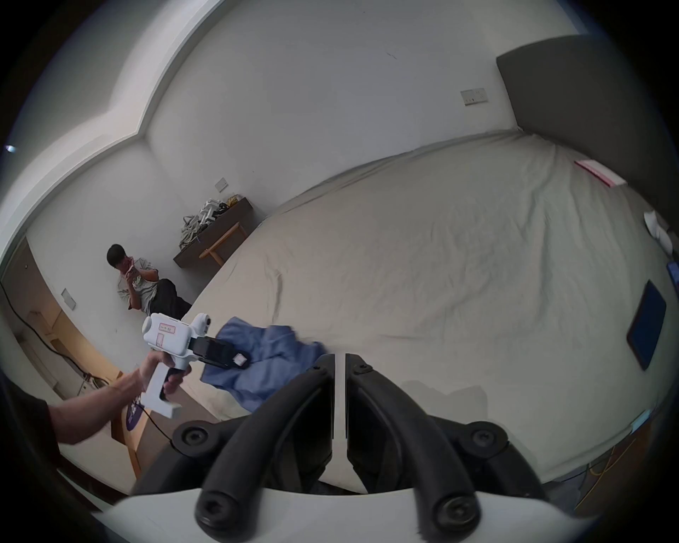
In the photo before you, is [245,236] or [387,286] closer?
[387,286]

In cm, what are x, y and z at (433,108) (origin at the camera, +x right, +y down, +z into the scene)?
(56.9, -99.6, 87.0)

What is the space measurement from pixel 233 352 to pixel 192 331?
0.313ft

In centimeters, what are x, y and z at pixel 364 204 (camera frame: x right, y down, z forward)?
(9.4, -25.3, 72.4)

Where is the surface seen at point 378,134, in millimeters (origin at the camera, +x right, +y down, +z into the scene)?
(251, -885, 1089)

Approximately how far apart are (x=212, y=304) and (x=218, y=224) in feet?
3.123

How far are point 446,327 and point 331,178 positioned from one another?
1.339m

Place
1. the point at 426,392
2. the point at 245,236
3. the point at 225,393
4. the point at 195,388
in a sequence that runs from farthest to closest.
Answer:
the point at 245,236 > the point at 195,388 > the point at 225,393 > the point at 426,392

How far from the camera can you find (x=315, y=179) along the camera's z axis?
142.5 centimetres

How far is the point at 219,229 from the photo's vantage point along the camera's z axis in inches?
55.61

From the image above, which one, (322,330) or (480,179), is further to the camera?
(480,179)

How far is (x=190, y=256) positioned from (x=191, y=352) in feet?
5.633

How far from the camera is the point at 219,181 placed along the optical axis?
62.96 inches

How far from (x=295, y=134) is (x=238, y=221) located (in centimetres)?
80.5

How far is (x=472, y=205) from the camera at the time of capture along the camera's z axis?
415mm

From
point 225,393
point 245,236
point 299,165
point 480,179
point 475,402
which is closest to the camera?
point 475,402

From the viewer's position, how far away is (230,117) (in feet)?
3.741

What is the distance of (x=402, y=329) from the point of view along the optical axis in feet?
0.941

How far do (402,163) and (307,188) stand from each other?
813mm

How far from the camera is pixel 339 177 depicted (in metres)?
1.244

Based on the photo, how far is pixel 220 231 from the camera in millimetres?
1420

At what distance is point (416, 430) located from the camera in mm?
46
